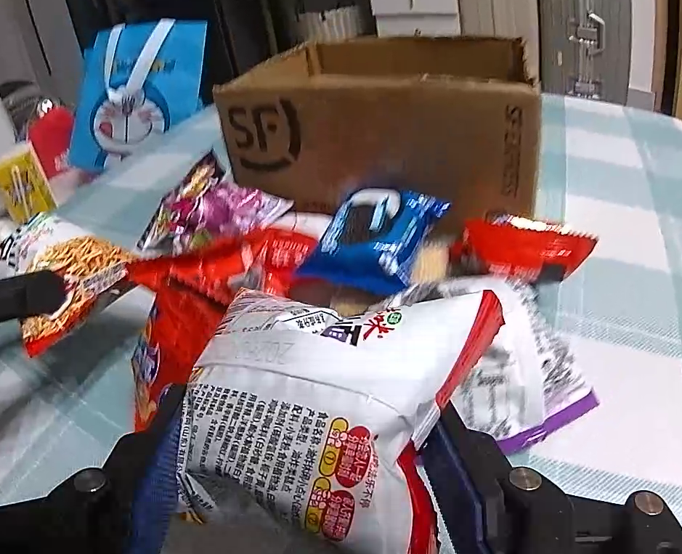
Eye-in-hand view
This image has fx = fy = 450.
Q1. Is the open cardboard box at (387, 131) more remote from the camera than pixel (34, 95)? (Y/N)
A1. N.

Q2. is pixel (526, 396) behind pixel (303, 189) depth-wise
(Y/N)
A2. N.

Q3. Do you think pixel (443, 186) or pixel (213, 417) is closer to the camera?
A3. Pixel (213, 417).

